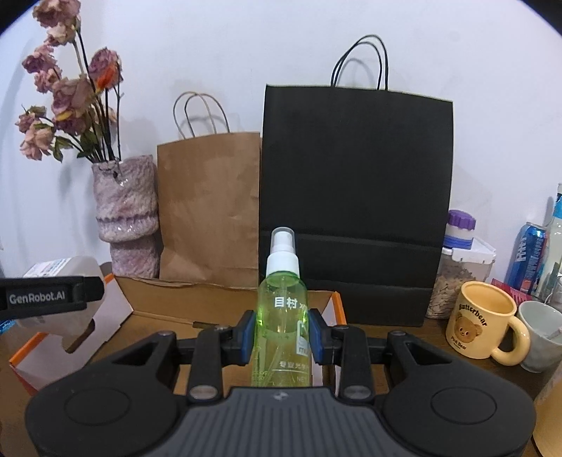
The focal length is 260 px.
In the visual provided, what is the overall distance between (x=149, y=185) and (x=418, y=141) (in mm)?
429

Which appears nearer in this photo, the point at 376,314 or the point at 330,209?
the point at 330,209

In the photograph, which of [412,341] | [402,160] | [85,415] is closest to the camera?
[85,415]

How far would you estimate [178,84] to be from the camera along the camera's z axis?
1.277 feet

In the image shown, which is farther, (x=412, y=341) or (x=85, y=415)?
(x=412, y=341)

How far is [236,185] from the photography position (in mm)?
381

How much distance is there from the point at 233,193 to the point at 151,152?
226 mm

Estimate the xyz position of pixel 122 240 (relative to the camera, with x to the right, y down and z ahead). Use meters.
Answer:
(-0.276, -0.023, 0.391)

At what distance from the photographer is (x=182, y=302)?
334 millimetres

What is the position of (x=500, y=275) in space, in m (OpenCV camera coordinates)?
(0.455, 0.046, 0.403)

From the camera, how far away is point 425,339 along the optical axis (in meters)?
0.31

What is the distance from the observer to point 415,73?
0.31 meters

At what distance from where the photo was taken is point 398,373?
70 mm

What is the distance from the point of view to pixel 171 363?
0.08m

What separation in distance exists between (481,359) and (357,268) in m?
0.23

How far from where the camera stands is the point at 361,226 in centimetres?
31.7

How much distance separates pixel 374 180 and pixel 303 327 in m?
0.23

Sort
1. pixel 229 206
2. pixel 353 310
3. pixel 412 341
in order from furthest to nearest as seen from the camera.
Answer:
1. pixel 229 206
2. pixel 353 310
3. pixel 412 341

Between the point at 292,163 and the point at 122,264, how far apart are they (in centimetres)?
35.4

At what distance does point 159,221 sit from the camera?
1.480 ft

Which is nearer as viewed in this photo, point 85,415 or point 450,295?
point 85,415

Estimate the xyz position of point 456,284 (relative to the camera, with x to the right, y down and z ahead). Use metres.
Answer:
(0.256, 0.046, 0.323)

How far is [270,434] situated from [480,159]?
50.4cm
